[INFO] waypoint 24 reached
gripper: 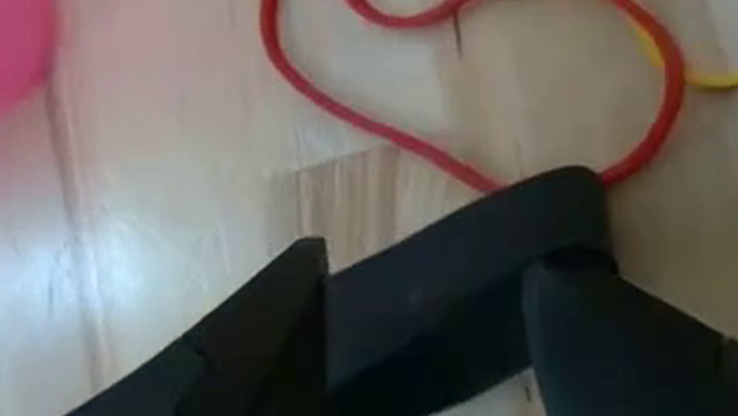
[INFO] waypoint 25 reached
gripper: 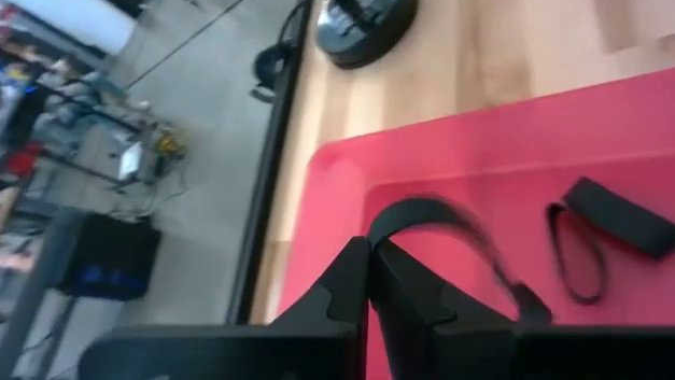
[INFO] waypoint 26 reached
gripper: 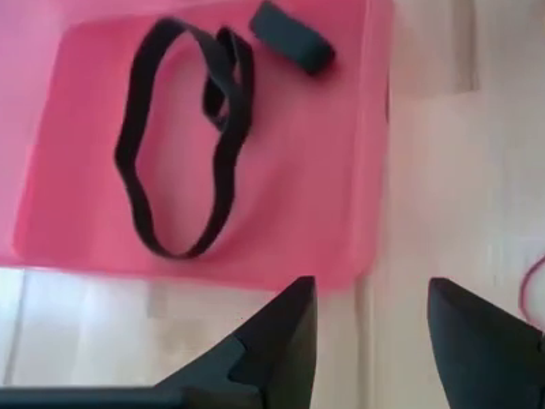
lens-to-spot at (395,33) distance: 8.9 inches
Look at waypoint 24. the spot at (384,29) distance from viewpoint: 5.3 inches
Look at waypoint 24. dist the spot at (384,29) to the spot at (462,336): 2.2 inches
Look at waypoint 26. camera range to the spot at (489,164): 7.5 inches
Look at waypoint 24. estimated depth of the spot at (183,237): 6.3 inches
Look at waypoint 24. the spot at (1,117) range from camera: 7.6 inches
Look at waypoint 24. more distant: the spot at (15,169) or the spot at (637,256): the spot at (15,169)
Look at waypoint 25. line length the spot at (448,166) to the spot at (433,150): 0.9 inches
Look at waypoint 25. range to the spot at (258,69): 19.2 inches
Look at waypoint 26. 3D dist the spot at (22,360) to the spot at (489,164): 11.0 inches
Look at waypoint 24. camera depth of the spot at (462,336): 4.4 inches
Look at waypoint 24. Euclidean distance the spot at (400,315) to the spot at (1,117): 5.2 inches
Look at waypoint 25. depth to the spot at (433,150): 9.8 inches
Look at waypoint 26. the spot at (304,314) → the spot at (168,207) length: 7.3 inches
